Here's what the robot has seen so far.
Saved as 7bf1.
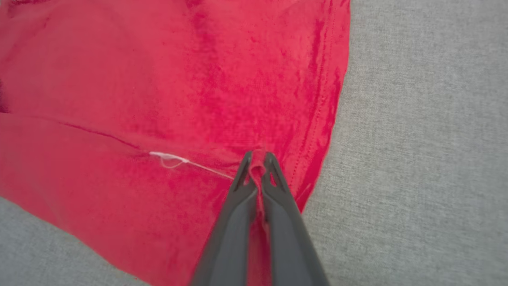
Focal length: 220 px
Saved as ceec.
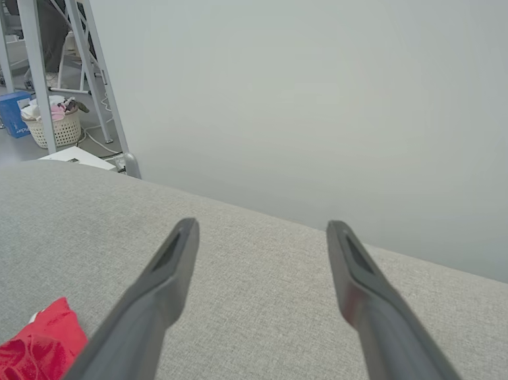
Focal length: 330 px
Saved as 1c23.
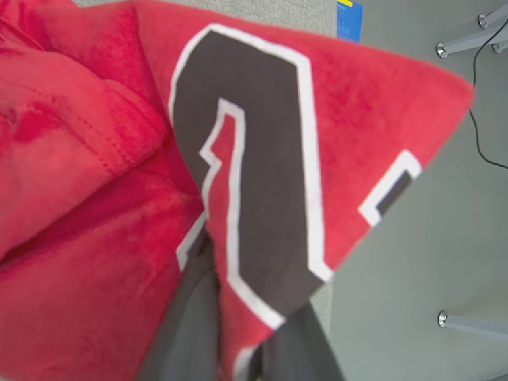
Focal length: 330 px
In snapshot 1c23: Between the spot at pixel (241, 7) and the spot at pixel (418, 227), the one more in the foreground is the spot at pixel (241, 7).
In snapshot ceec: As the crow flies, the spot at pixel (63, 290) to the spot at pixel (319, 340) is 25.5 cm.
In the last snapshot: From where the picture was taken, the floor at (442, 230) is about 110.3 cm away.
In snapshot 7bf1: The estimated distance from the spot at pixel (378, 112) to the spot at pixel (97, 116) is 21.0 cm.
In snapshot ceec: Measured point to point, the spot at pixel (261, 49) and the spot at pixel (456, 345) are 47.9 cm apart.
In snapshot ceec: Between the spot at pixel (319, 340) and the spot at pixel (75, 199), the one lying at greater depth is the spot at pixel (75, 199).
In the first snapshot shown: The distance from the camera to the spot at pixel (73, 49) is 20.3 cm.
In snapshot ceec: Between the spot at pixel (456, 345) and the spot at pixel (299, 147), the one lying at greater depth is the spot at pixel (299, 147).
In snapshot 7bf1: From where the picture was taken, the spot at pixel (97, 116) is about 17.1 cm away.
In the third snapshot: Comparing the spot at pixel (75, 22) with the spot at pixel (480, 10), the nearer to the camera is the spot at pixel (75, 22).
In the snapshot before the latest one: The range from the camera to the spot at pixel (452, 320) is 29.5 cm.
